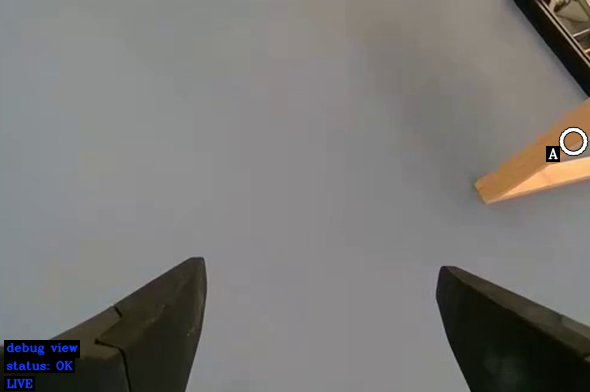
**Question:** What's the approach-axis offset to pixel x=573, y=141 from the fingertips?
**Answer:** About 152 mm.

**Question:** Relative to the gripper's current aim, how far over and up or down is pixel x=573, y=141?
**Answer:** Right: 171 mm and up: 14 mm.

